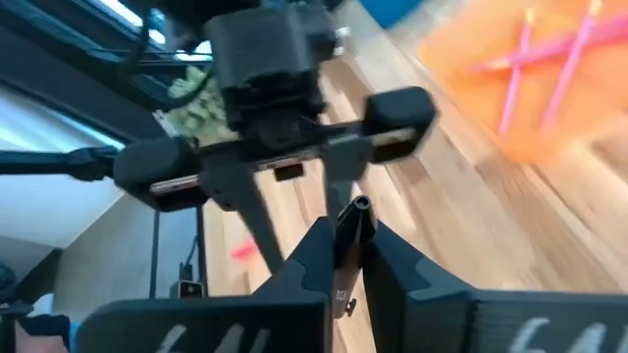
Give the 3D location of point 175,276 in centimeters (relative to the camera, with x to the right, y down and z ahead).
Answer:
(-94.3, 63.6, 204.5)

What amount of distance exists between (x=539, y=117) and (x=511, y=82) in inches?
2.14

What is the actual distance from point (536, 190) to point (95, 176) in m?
0.94

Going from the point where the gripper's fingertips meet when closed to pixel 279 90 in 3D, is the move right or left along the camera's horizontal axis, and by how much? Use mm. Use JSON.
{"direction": "left", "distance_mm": 33}

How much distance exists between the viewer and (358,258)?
0.10 m

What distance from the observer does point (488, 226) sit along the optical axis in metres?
0.33

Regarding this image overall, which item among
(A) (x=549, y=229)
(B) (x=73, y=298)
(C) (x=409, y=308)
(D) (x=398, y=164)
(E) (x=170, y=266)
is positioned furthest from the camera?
(B) (x=73, y=298)

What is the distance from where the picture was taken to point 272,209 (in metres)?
0.52

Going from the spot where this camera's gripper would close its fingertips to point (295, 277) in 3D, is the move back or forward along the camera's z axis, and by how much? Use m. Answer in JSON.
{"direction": "back", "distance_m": 0.043}

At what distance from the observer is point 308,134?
7.45 inches

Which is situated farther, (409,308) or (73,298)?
(73,298)

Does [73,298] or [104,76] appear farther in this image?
[73,298]

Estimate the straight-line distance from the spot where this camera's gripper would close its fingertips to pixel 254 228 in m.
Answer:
0.08

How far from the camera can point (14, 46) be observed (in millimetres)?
2270

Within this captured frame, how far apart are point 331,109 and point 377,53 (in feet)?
0.40

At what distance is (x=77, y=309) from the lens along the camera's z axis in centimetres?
266.6

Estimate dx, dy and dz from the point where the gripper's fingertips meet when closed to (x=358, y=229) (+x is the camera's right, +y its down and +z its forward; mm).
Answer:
(0, -4, -23)

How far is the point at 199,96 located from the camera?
1.924 ft

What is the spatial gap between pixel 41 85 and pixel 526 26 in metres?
3.24

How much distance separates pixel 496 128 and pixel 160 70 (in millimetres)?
633

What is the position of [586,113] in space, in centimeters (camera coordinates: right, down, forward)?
(26.5, -6.5, 31.5)

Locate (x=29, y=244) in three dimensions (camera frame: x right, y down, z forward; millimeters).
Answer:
(-2870, 660, 3102)

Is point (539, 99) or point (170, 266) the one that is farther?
point (170, 266)

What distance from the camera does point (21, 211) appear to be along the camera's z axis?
2849 millimetres

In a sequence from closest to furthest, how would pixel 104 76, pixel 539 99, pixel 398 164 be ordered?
pixel 539 99 → pixel 398 164 → pixel 104 76

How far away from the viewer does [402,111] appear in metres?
0.18

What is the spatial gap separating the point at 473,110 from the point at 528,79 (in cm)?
6.5
